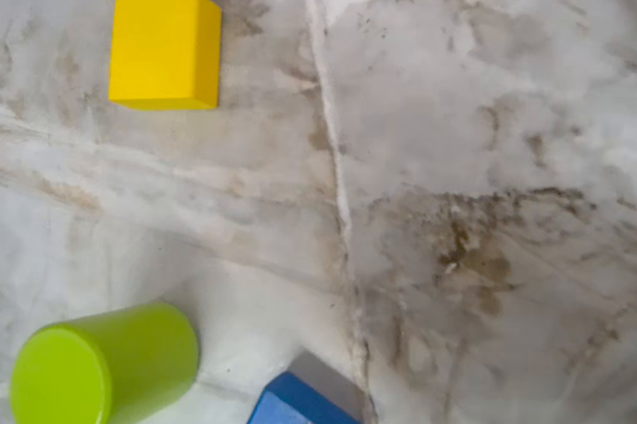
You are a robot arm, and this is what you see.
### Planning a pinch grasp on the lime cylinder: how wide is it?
Approximately 2.9 cm.

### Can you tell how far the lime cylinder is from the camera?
Approximately 12.1 cm.

